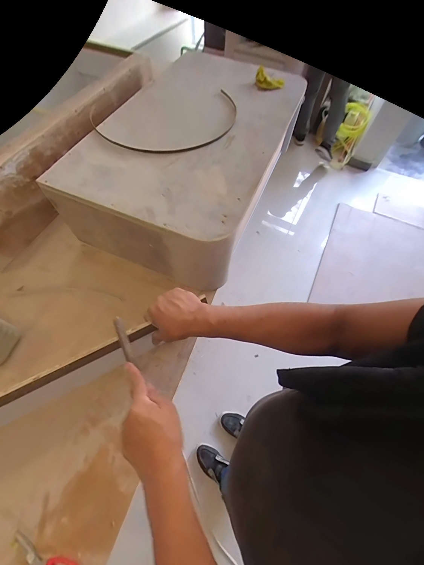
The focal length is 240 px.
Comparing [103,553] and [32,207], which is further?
[32,207]

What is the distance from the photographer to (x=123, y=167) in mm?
618

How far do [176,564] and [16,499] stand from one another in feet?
1.50

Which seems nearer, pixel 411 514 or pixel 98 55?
pixel 411 514

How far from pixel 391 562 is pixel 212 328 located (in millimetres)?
288

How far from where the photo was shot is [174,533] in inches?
10.37

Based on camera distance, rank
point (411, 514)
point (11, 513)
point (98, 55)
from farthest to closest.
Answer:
point (98, 55)
point (11, 513)
point (411, 514)

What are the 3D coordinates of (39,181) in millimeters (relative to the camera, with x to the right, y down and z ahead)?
(-416, -243, 584)

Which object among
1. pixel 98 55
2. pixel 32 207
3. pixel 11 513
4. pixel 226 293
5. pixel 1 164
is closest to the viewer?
pixel 11 513

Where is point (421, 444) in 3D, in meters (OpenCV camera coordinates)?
(0.183, 0.141, 0.211)

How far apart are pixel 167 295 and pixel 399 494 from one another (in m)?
0.38

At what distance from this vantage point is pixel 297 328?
1.208 feet

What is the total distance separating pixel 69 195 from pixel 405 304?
2.270ft

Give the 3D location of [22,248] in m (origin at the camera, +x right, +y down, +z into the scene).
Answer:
(-0.627, -0.114, 0.800)

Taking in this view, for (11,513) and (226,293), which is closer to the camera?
(11,513)

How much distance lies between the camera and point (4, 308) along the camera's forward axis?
2.247 ft

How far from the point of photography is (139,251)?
67.1 cm

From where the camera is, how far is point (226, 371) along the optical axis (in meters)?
1.31

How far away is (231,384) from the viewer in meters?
1.31

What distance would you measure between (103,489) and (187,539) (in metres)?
0.34

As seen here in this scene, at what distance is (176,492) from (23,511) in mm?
436

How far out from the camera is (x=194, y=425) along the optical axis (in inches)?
50.27

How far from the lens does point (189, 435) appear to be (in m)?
1.25
